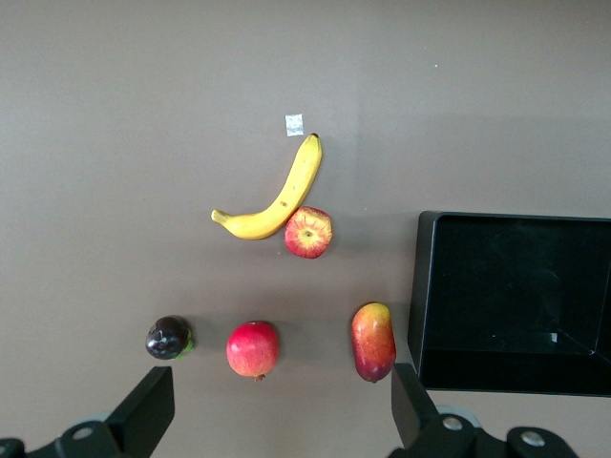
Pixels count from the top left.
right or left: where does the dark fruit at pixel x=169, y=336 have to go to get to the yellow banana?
right
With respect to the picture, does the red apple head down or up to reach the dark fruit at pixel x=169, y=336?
down
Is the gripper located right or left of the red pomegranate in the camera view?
right
